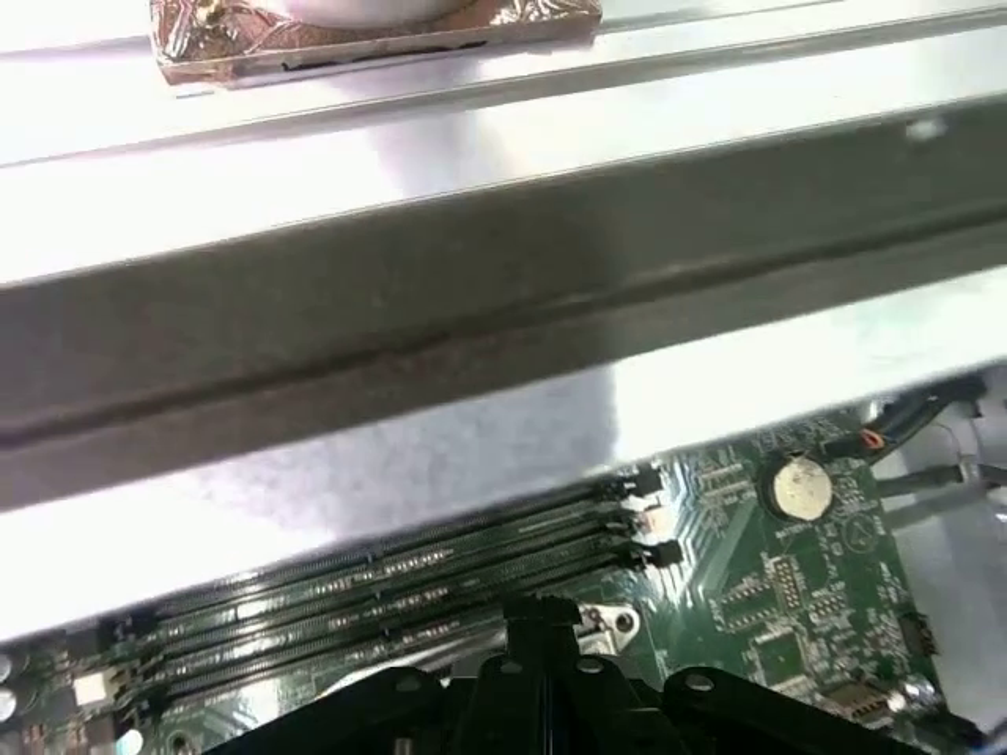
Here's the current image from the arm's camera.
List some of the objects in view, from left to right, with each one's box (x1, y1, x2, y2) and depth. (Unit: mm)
- green circuit board: [14, 414, 936, 755]; 197 mm
- black memory slot: [124, 540, 618, 703]; 186 mm
- black memory slot: [151, 484, 603, 618]; 173 mm
- black memory slot: [154, 527, 607, 683]; 182 mm
- black memory slot: [156, 517, 604, 657]; 171 mm
- black memory slot: [162, 606, 505, 705]; 180 mm
- black cable: [821, 376, 985, 464]; 220 mm
- black cable: [876, 466, 965, 497]; 228 mm

